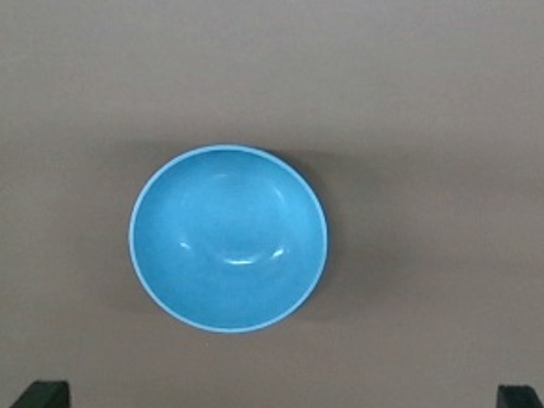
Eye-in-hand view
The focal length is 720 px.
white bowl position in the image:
Not in the image.
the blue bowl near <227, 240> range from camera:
544 mm.
